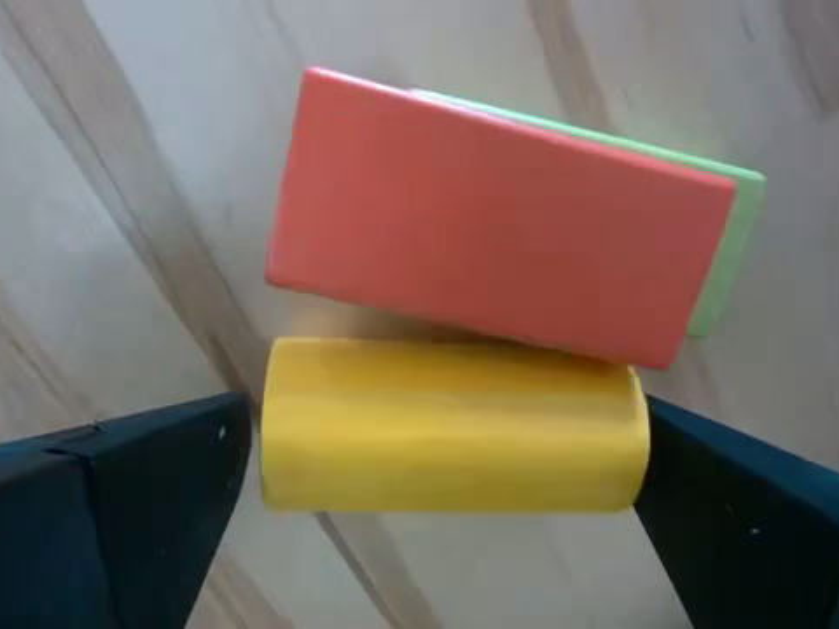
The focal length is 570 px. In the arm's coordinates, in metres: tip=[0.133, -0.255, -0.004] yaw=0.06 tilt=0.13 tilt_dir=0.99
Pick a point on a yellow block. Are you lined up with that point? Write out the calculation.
Yellow block: pixel (455, 428)
Going straight down, the gripper lands at: (433, 419)
Error right in the picture ~ -0.001 m
Error up in the picture ~ 0.008 m
Picture right, in the arm's axes = (cos(yaw), sin(yaw)) = (cos(0.06), sin(0.06)) = (0.998, 0.060)
Picture up, in the arm's axes = (-sin(yaw), cos(yaw)) = (-0.060, 0.998)
Move = error right * picture right + error up * picture up = -0.001 * (0.998, 0.060) + 0.008 * (-0.060, 0.998) = (-0.001, 0.008) m
Goal = tip + move = (0.133, -0.255) + (-0.001, 0.008) = (0.132, -0.247) m
Length of the move = sqrt((-0.001)**2 + 0.008**2) = 0.008 m
Lined up (within 0.02 m)? 0.008 < 0.02, so yes
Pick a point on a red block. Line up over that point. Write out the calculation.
Red block: pixel (499, 236)
Going straight down, the gripper lands at: (433, 419)
Error right in the picture ~ 0.005 m
Error up in the picture ~ 0.037 m
Picture right, in the arm's axes = (cos(yaw), sin(yaw)) = (cos(0.06), sin(0.06)) = (0.998, 0.060)
Picture up, in the arm's axes = (-sin(yaw), cos(yaw)) = (-0.060, 0.998)
Move = error right * picture right + error up * picture up = 0.005 * (0.998, 0.060) + 0.037 * (-0.060, 0.998) = (0.003, 0.037) m
Goal = tip + move = (0.133, -0.255) + (0.003, 0.037) = (0.136, -0.218) m
Length of the move = sqrt(0.003**2 + 0.037**2) = 0.037 m
Lined up before moving (within 0.02 m)? 0.037 >= 0.02, so no
